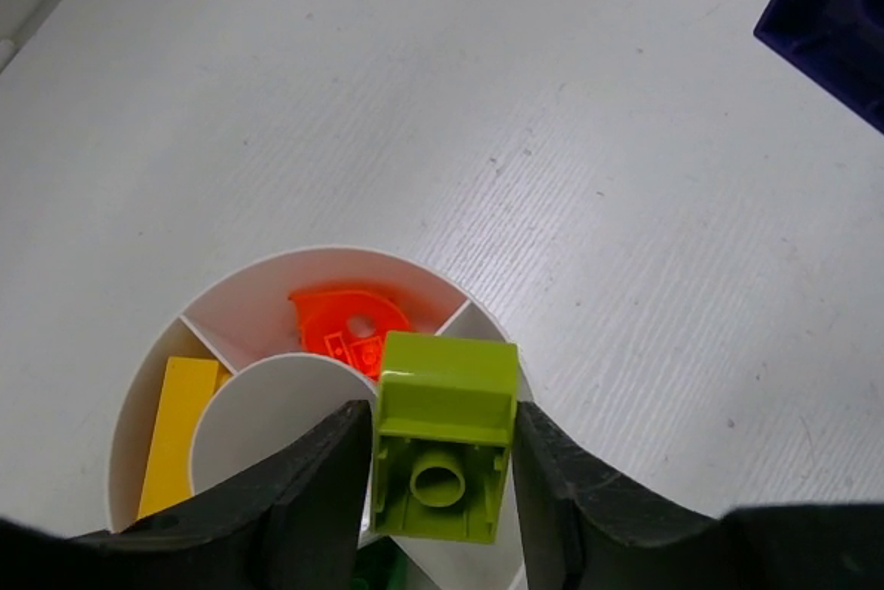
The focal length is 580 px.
**If a detector's box slid from the lime-green brick @ (447, 393) onto the yellow brick @ (193, 378) by mistake, did it slide right or left?**
left

**Which side of the lime-green brick @ (447, 393) needs a block so the yellow brick @ (193, 378) can't slide sideways into it, left or right, from the camera's view?**
left

